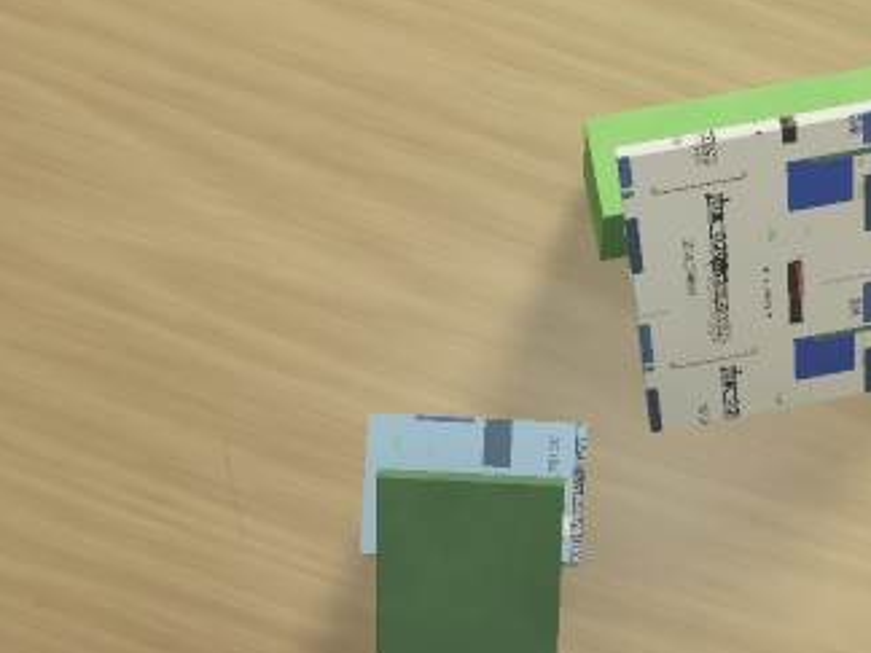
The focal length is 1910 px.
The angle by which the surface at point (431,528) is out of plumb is 56 degrees.
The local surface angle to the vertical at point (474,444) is 90 degrees.
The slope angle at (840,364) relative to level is 55 degrees.
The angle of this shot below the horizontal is 81 degrees.
